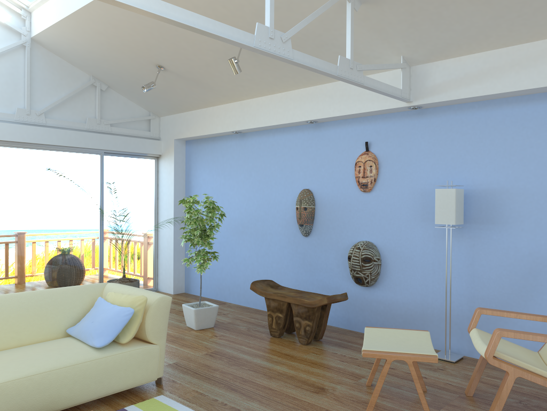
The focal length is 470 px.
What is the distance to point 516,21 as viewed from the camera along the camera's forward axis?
135 inches

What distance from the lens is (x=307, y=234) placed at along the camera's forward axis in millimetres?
5288

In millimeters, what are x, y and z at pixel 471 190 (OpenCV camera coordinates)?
(1713, -127, 4088)

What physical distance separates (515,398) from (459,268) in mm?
1197

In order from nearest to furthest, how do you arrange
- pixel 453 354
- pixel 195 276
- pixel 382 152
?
1. pixel 453 354
2. pixel 382 152
3. pixel 195 276

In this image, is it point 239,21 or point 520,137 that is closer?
point 520,137

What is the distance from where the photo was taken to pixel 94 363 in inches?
118

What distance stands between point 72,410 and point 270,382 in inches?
52.9

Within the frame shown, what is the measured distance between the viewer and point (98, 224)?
6.29m

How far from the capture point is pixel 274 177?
18.6 ft

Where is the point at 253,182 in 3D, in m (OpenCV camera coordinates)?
(-0.25, -0.29, 5.91)

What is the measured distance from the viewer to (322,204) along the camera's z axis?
5179 millimetres

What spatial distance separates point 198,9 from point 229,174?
7.80ft

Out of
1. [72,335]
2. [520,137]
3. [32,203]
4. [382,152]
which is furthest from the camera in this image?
[32,203]

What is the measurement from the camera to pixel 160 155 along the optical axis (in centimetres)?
694

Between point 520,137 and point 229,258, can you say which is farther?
point 229,258

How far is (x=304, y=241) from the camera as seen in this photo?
17.6 ft

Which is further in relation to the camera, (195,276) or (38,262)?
(195,276)

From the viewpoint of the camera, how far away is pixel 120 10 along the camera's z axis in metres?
4.61

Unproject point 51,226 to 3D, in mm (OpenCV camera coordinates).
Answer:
(-2745, 254, 5844)

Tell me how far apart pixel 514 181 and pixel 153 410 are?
321 centimetres

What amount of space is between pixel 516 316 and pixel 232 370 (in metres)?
2.11

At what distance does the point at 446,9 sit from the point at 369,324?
2.95 m
